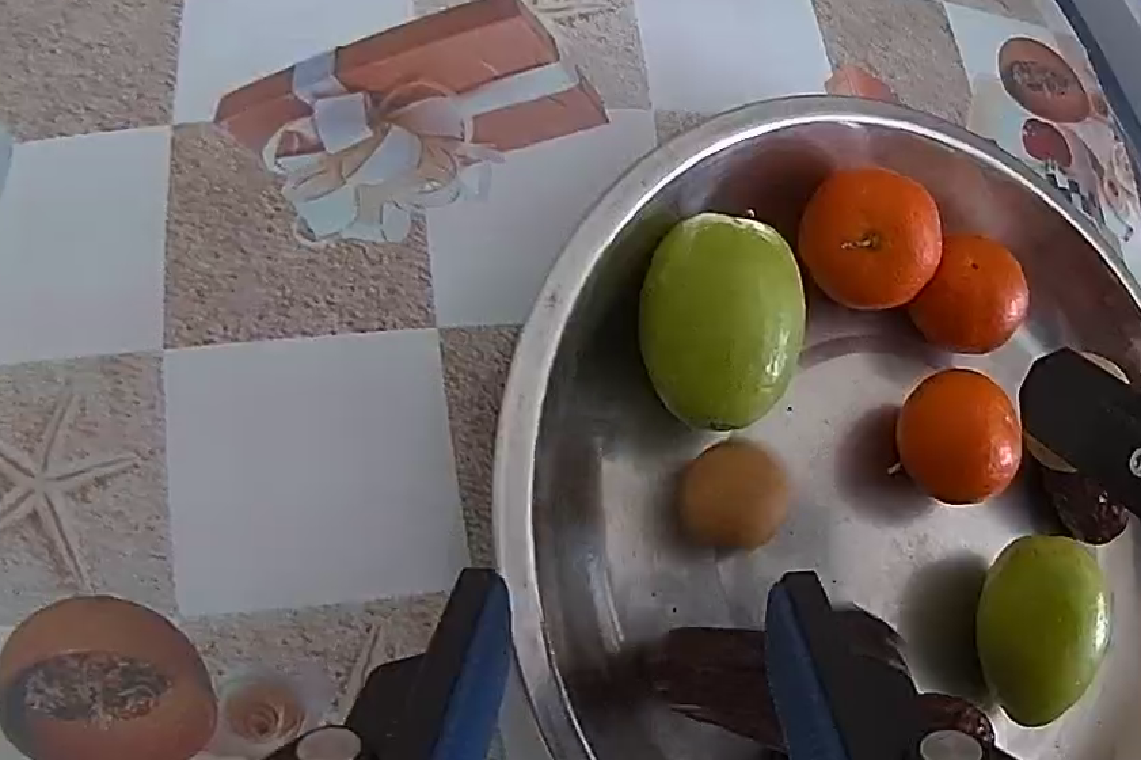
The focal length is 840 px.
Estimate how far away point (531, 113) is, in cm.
21.7
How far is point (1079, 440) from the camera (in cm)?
13.6
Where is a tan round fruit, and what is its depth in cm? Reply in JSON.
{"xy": [731, 497], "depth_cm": 19.0}
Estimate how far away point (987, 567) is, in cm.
22.3
